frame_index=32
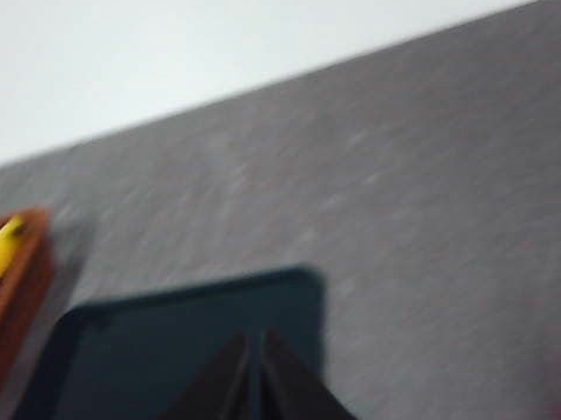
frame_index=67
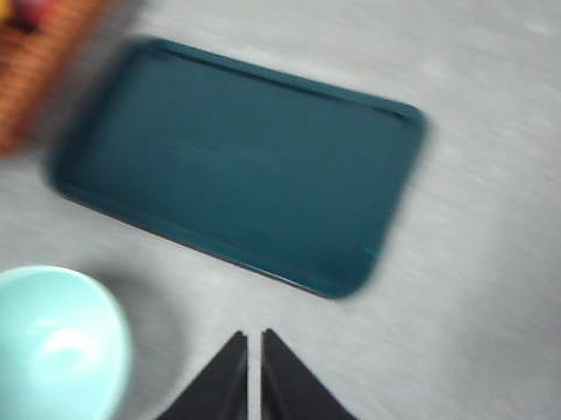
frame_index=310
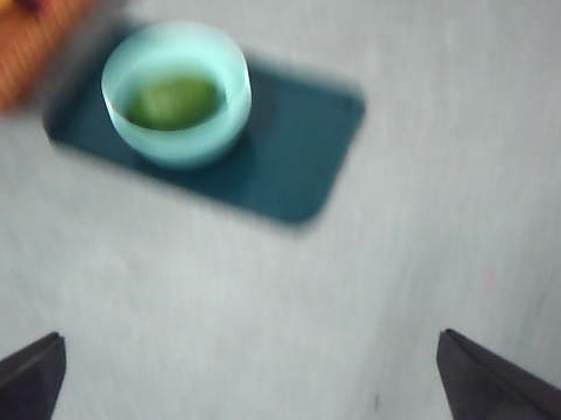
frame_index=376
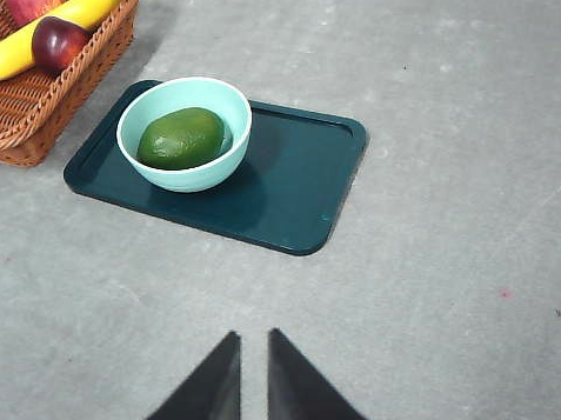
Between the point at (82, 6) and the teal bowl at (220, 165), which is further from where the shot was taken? point at (82, 6)
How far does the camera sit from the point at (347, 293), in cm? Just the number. 42.2
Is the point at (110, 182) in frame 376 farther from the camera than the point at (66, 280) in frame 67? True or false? true
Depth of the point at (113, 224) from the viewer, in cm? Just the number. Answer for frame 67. 39.8
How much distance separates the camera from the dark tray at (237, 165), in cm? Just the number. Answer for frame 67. 40.8
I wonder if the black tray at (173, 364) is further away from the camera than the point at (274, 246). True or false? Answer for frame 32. false
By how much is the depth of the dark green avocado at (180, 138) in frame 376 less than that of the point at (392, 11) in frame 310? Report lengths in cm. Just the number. 9.7
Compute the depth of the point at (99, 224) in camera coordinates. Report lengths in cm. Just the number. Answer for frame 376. 48.3
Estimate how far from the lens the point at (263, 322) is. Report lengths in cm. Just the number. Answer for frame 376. 41.2
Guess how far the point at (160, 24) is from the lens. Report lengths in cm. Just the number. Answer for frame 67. 48.4
